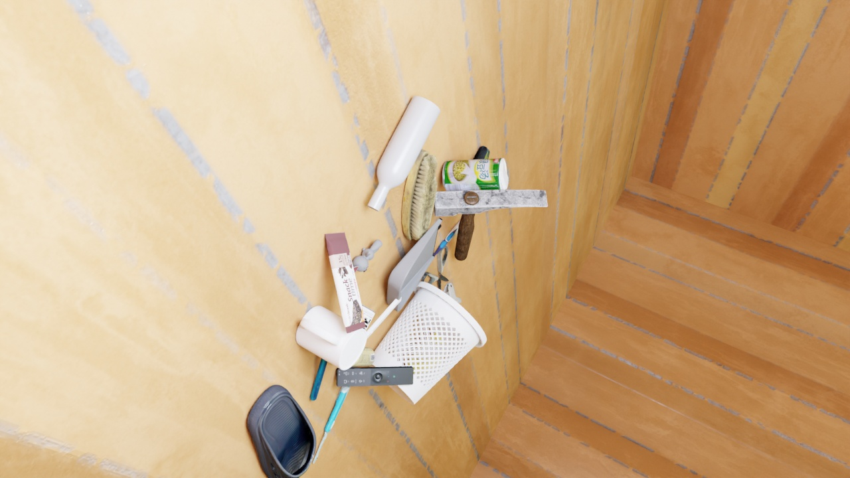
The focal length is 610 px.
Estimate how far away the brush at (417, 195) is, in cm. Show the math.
Edge pixels: (427, 151), (412, 241)
Actual span across the view: about 17.0 cm
Span in pixels = sqrt((427 - 412)^2 + (241 - 151)^2) = 91 px
Depth = focal length * actual span / span in pixels = 610 * 17.0 / 91 = 114.0 cm
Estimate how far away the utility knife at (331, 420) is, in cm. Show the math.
Edge pixels: (346, 386), (313, 463)
Actual span across the view: about 16.9 cm
Span in pixels = sqrt((346 - 313)^2 + (463 - 386)^2) = 84 px
Depth = focal length * actual span / span in pixels = 610 * 16.9 / 84 = 122.7 cm
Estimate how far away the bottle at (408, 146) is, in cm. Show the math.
Edge pixels: (428, 99), (372, 208)
Actual span across the view: about 20.2 cm
Span in pixels = sqrt((428 - 372)^2 + (208 - 99)^2) = 123 px
Depth = focal length * actual span / span in pixels = 610 * 20.2 / 123 = 100.2 cm
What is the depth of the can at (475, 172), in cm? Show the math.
Edge pixels: (442, 175), (508, 173)
Actual span across the view: about 13.2 cm
Span in pixels = sqrt((508 - 442)^2 + (175 - 173)^2) = 66 px
Depth = focal length * actual span / span in pixels = 610 * 13.2 / 66 = 122.0 cm
